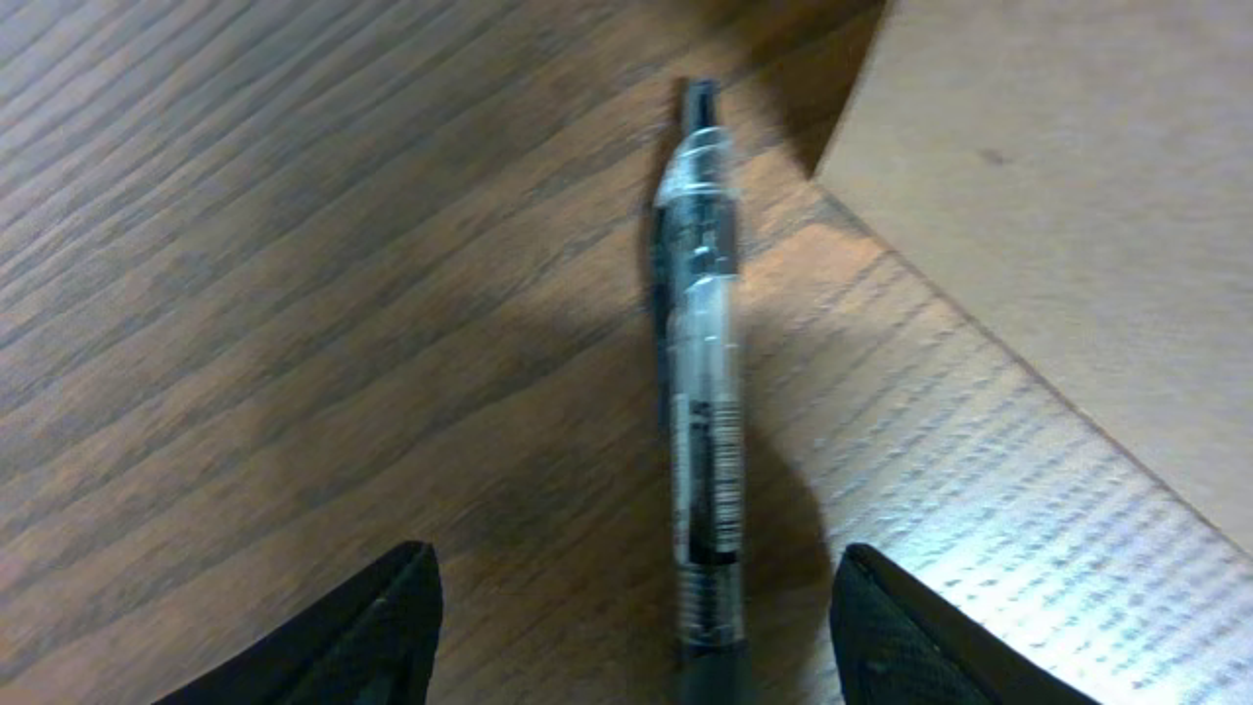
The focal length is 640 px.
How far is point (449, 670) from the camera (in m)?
0.106
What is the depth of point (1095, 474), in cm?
9.9
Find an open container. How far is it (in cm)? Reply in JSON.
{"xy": [1060, 216], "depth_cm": 6.7}
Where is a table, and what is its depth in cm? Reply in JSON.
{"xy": [294, 294], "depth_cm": 11.6}
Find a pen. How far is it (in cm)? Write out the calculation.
Position in the image: (699, 392)
Endpoints: (661, 393), (739, 390)
Apparent size = sqrt((739 - 661)**2 + (393 - 390)**2) = 78 px
Actual size ~ 1.3 cm
Depth = focal length * actual size / apparent size = 640 * 1.3 / 78 = 10.7 cm
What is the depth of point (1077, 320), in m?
0.080
